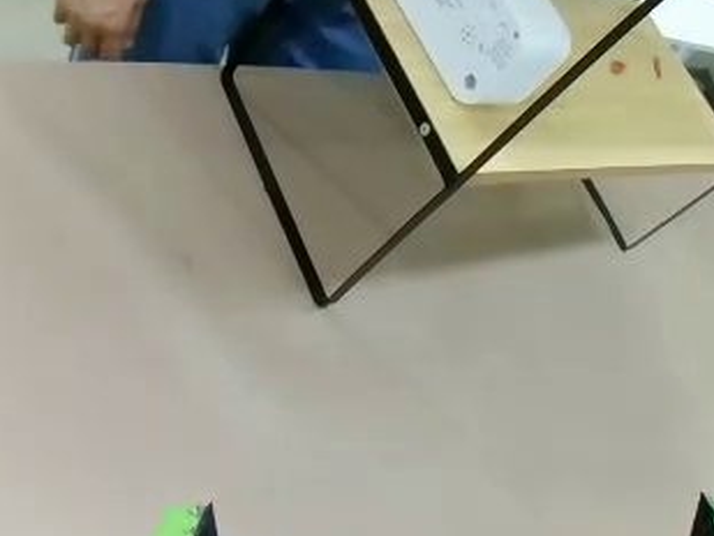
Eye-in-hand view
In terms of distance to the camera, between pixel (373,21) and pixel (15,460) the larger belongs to pixel (373,21).
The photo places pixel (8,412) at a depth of 437 millimetres.
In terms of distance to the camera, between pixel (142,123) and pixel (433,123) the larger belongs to pixel (142,123).
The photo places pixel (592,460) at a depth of 665 millimetres.
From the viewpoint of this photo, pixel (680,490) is 707 millimetres away.
